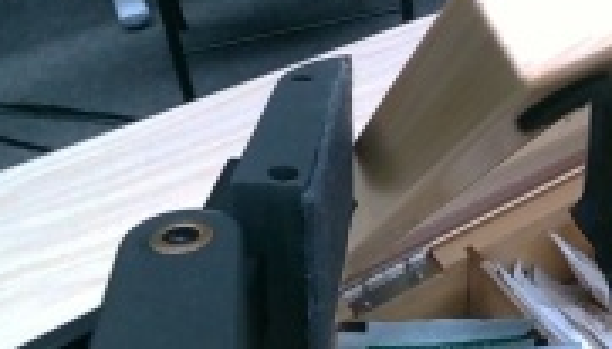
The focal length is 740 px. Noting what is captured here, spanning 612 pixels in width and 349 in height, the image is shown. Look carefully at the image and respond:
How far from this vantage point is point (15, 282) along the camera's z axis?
0.407m

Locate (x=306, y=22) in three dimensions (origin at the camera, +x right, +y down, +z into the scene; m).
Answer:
(0.003, -0.358, 1.714)

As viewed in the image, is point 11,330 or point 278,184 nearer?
point 278,184

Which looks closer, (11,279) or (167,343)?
(167,343)

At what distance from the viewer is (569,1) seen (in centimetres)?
7.6

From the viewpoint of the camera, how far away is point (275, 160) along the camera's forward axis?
8.1 cm

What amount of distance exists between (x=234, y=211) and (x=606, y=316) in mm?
256

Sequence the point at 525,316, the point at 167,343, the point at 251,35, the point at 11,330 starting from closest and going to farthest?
the point at 167,343, the point at 525,316, the point at 11,330, the point at 251,35

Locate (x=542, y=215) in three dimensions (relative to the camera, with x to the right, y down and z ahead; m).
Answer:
(0.097, 0.017, 0.294)

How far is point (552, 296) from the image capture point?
0.304m

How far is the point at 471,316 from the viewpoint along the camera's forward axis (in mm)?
298

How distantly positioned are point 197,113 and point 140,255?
1.403 ft

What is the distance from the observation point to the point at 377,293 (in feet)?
0.921

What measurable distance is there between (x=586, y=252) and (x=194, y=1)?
164.2 cm

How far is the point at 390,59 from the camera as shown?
1.681 ft

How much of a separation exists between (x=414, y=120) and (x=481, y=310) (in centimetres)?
20.6

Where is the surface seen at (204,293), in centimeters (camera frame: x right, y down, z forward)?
(-0.8, 1.0, 6.6)

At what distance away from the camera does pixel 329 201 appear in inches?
3.38

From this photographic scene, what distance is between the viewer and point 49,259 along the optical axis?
0.416 meters

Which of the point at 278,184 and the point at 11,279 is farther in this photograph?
the point at 11,279

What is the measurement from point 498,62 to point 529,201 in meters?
0.235

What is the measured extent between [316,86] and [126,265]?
0.125ft

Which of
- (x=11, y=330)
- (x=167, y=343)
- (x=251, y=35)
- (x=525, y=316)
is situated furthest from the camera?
(x=251, y=35)
